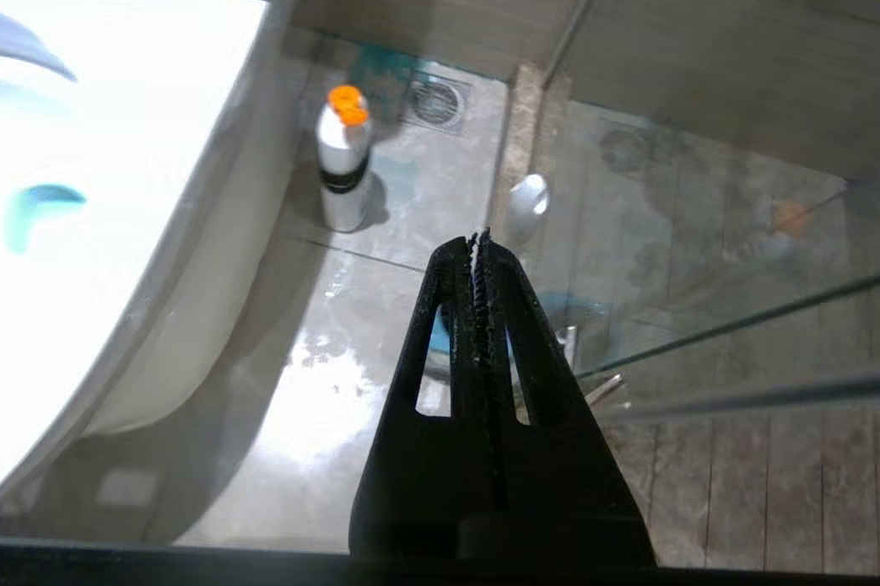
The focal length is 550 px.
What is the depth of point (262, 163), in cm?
69.2
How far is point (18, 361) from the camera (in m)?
0.321
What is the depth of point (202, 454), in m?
0.695
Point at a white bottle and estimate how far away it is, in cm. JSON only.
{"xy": [345, 125], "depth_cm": 57.2}
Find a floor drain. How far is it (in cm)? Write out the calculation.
Location: (435, 94)
Opposite edges: (407, 95), (464, 109)
Apparent size = √((464 − 407)² + (109 − 95)²) = 59 px
Physical size ≈ 9.6 cm
Distance from the camera = focal length × physical size ÷ apparent size = 550 × 9.6 ÷ 59 = 89.5 cm
